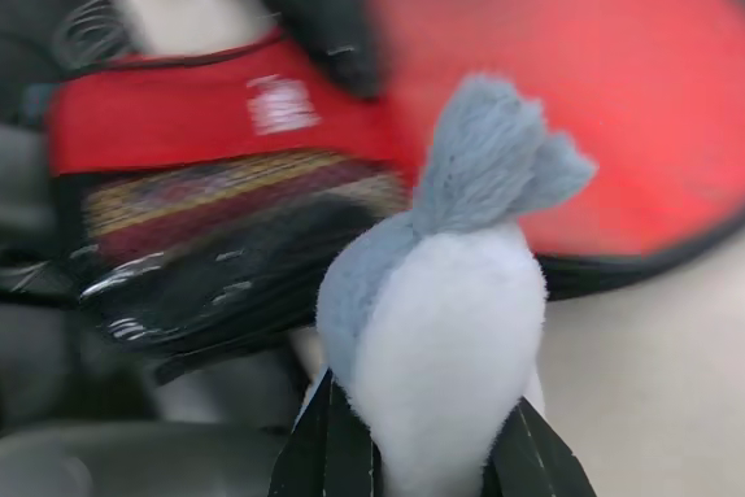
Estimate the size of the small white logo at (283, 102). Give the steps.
True size ≈ 2.2 cm
Opposite edges: (251, 110), (308, 97)
Size in the image = sqrt((308 - 251)^2 + (110 - 97)^2) = 58 px
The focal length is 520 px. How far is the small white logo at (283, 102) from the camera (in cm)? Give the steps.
Distance from the camera = focal length * true size / size in the image = 520 * 2.2 / 58 = 19.7 cm
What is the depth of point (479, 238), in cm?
6.2
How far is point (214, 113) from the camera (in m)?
0.20
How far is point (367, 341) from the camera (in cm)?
6.4
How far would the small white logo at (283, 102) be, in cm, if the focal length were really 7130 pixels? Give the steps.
Distance from the camera = focal length * true size / size in the image = 7130 * 2.2 / 58 = 270.4 cm
